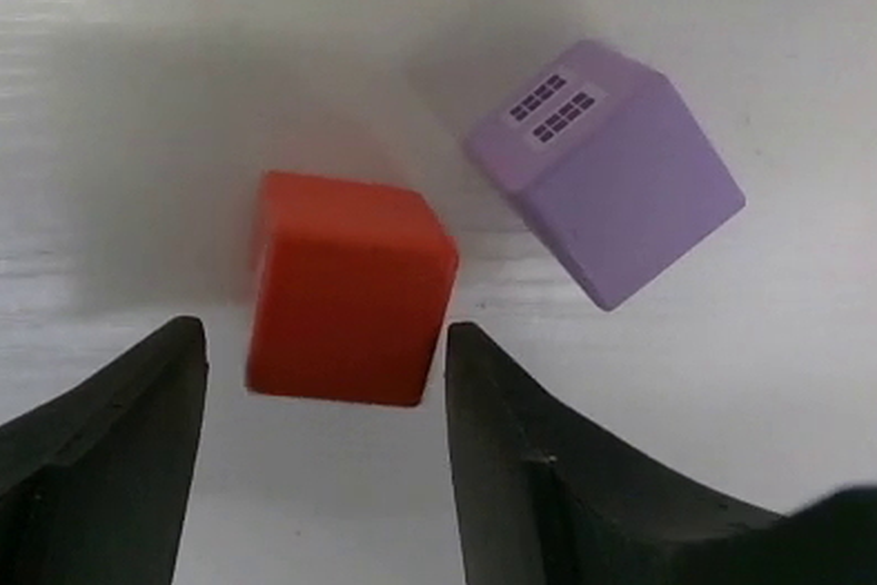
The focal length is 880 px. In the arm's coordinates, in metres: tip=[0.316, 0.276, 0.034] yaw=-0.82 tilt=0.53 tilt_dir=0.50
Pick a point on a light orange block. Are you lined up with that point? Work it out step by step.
Light orange block: pixel (359, 259)
Where the gripper would land: (321, 341)
Offset right in the picture: about 0.005 m
Offset up in the picture: about 0.020 m
Picture right, in the arm's axes = (cos(yaw), sin(yaw)) = (cos(-0.82), sin(-0.82)) = (0.682, -0.731)
Picture up, in the arm's axes = (-sin(yaw), cos(yaw)) = (0.731, 0.682)
Move = offset right * picture right + offset up * picture up = 0.005 * (0.682, -0.731) + 0.020 * (0.731, 0.682) = (0.018, 0.010) m
Goal = tip + move = (0.316, 0.276) + (0.018, 0.010) = (0.334, 0.286) m
Length of the move = sqrt(0.018^2 + 0.010^2) = 0.021 m
Lined up (within 0.02 m)? 0.021 >= 0.02, so no
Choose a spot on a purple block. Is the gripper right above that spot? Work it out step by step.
Purple block: pixel (599, 156)
Where the gripper would land: (321, 341)
Offset right in the picture: about 0.043 m
Offset up in the picture: about 0.033 m
Picture right, in the arm's axes = (cos(yaw), sin(yaw)) = (cos(-0.82), sin(-0.82)) = (0.682, -0.731)
Picture up, in the arm's axes = (-sin(yaw), cos(yaw)) = (0.731, 0.682)
Move = offset right * picture right + offset up * picture up = 0.043 * (0.682, -0.731) + 0.033 * (0.731, 0.682) = (0.053, -0.009) m
Goal = tip + move = (0.316, 0.276) + (0.053, -0.009) = (0.369, 0.267) m
Length of the move = sqrt(0.053^2 + (-0.009)^2) = 0.054 m
Lined up (within 0.02 m)? 0.054 >= 0.02, so no
